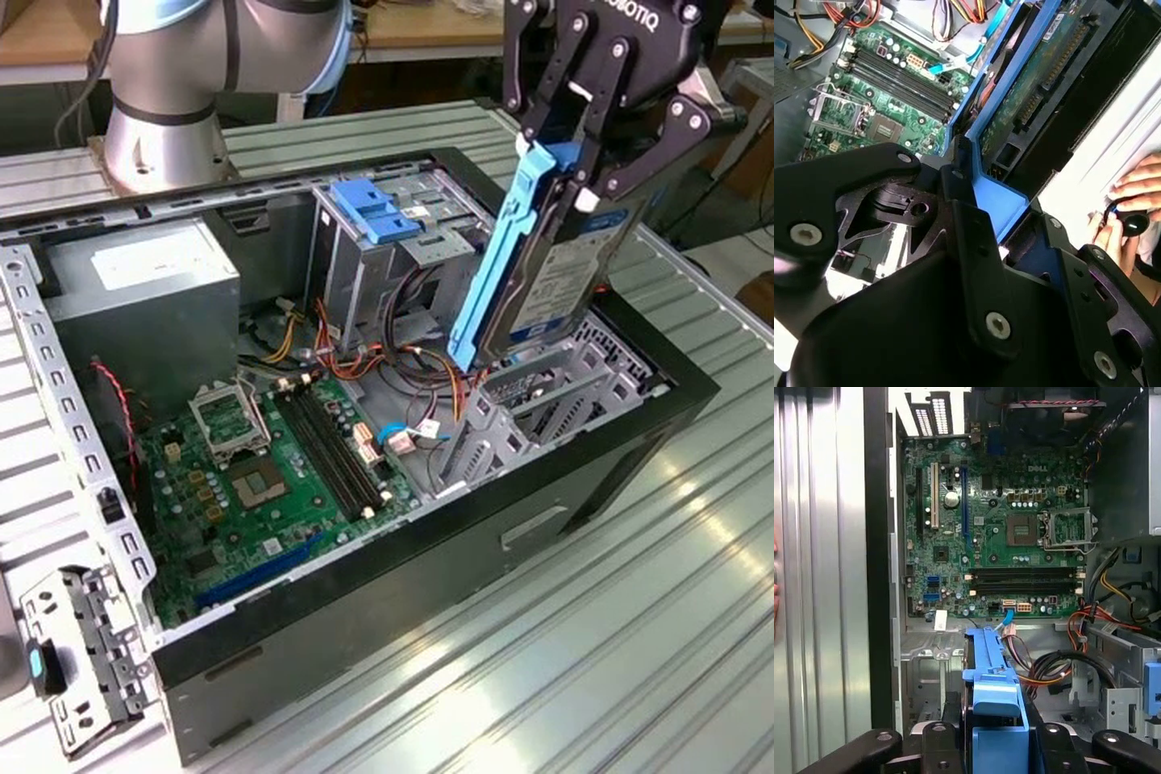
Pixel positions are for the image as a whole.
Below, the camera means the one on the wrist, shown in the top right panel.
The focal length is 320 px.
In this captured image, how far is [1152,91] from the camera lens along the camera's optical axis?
42.7 centimetres

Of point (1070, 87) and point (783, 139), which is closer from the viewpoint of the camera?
point (1070, 87)

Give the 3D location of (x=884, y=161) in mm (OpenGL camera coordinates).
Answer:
(-26, 10, -101)

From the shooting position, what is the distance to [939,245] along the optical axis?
0.095 metres

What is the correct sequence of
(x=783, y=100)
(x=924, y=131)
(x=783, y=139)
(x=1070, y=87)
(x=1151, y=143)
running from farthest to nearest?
(x=1151, y=143), (x=924, y=131), (x=783, y=139), (x=783, y=100), (x=1070, y=87)

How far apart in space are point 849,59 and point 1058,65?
330 millimetres

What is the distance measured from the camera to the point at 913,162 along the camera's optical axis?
11.1 cm

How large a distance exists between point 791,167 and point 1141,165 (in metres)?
0.494

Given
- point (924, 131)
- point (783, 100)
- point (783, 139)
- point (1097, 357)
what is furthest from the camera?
point (924, 131)

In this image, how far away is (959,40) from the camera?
0.386 metres

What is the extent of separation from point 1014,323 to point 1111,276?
0.198 feet

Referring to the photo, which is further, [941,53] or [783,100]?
[941,53]

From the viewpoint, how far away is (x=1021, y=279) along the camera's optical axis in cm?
9.1

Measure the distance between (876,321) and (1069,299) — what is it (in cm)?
5.0

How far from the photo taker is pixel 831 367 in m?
0.052

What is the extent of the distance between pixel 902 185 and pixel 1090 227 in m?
0.461

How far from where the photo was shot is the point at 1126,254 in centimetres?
49.9

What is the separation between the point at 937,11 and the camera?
37.1cm

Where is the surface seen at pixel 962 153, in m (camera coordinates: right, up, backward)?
(-0.002, 0.018, -0.144)

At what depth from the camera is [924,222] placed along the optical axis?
0.115m

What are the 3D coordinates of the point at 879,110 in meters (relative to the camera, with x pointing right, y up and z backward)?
(-0.117, 0.109, -0.421)

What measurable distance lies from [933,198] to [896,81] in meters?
0.328

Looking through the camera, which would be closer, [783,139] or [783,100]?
[783,100]
